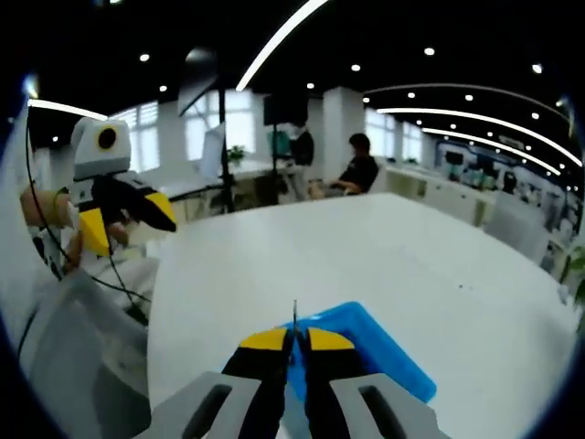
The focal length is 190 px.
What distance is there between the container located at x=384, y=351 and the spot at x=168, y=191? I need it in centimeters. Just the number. 84.9
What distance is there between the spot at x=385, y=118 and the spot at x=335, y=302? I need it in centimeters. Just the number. 580.1
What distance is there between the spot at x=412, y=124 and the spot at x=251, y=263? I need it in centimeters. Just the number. 672.9
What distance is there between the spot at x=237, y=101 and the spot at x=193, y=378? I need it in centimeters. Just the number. 436.7
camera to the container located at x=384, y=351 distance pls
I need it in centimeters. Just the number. 18.1
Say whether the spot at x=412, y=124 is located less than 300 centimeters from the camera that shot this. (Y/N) N.
